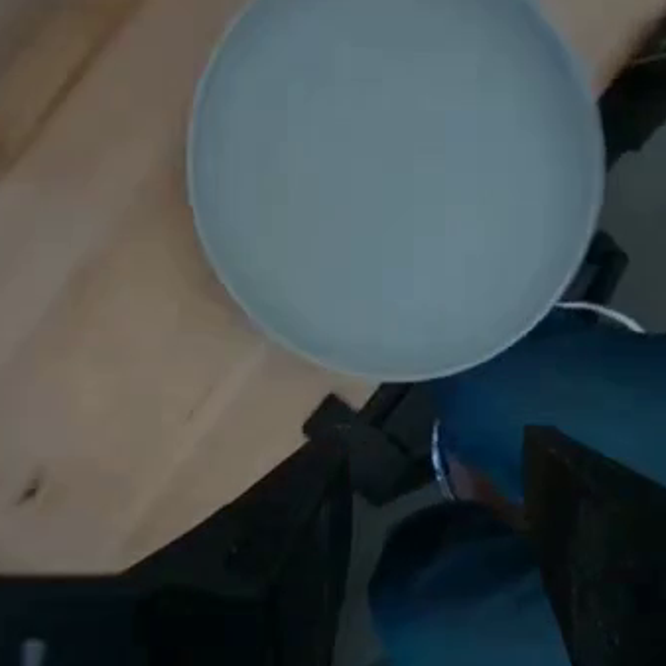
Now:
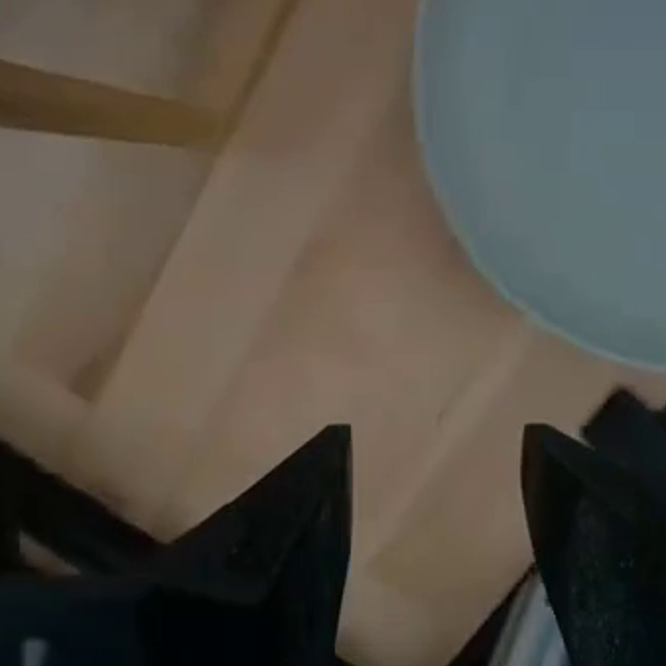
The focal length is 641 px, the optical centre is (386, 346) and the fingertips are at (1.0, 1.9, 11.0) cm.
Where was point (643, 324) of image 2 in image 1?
[350, 345]
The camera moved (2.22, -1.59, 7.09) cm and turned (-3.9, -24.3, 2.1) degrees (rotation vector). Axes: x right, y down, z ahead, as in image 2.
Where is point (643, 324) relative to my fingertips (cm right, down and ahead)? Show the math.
Match in image 1: (350, 345)
Lens distortion: small
With the camera's turn undone = (350, 345) rotated by (3.9, 24.3, -2.1) degrees = (633, 295)
Shift in y = 295 - 324 = -29 px
Pixels from centre = 295 - 346 = -51 px
Depth = (focal length * move down - pixels from centre * move ahead) / shift = (641 * (-1.59) - (-51) * 7.09) / (-29) = (-1019.19 - (-361.59)) / (-29) = -657.6 / (-29) = 22.7 cm
Right of the camera = (x - centre x) * depth / focal length = (643 - 386) * 22.7 / 641 = 9.1 cm
Down from the camera = (y - centre y) * depth / focal length = (324 - 346) * 22.7 / 641 = -0.8 cm
From the fingertips = (right, down, depth) - fingertips = (9.1, -0.8, 22.7) - (1.0, 1.9, 11.0) = (8.1, -2.7, 11.7) cm
Would closing now pinch that exact spot? no
